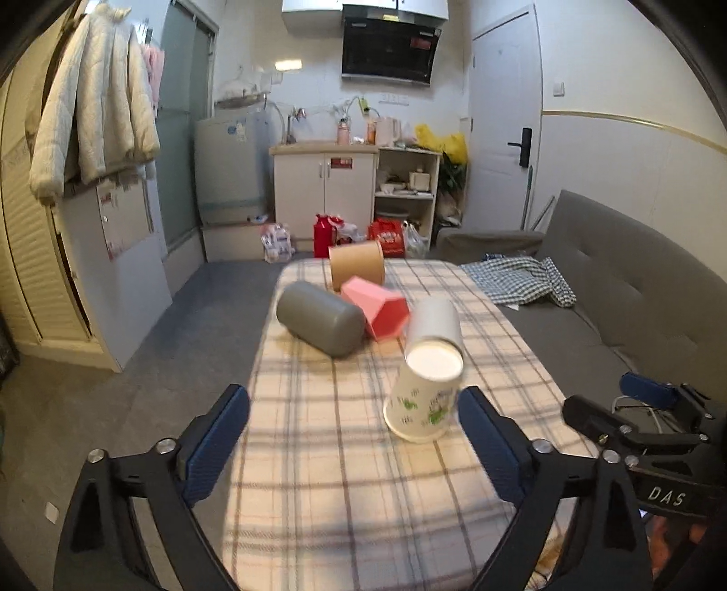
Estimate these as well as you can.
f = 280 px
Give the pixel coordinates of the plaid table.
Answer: [346, 477]
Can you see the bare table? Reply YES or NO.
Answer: NO
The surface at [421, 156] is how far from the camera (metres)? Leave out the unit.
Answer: 1.94
